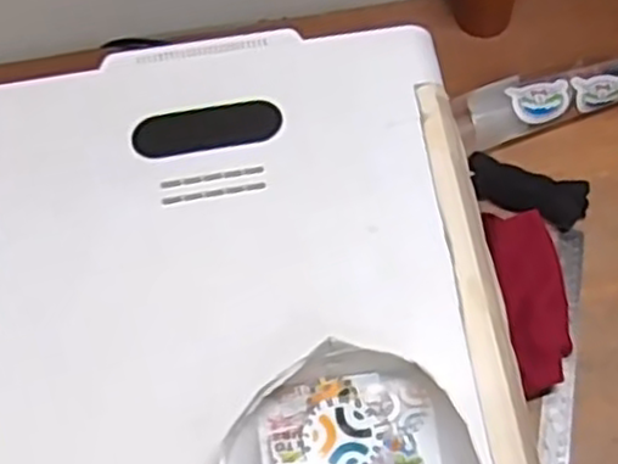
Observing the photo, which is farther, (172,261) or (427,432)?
(172,261)

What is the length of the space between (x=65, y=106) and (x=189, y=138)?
0.363 ft

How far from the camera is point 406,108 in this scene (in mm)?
692

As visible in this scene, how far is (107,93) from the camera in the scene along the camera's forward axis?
735mm

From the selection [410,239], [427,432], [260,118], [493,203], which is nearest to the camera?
[427,432]

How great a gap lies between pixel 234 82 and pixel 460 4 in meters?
0.313

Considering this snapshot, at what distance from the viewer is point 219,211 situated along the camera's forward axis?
680 millimetres

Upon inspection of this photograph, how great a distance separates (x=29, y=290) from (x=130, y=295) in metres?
0.072

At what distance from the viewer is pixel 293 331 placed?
0.652 m

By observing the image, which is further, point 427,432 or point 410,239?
point 410,239

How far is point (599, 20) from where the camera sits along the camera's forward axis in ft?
2.980

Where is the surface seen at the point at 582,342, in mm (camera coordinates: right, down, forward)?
(258, 105, 754)

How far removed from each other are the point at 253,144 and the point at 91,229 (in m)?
0.143

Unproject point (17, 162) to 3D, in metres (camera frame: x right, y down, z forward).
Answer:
(-0.234, -0.057, 0.717)

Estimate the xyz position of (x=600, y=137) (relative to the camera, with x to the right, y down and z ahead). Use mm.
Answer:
(319, -104, 869)

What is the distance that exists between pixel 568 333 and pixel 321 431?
0.310 m

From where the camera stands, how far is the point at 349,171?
26.55 inches

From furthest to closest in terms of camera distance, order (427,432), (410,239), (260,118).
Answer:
(260,118) → (410,239) → (427,432)

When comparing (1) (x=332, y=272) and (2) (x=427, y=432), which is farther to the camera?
(1) (x=332, y=272)

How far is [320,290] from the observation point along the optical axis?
653 mm

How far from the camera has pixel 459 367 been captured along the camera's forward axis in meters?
0.596

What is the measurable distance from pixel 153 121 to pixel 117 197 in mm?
76

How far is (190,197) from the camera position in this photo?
686 mm
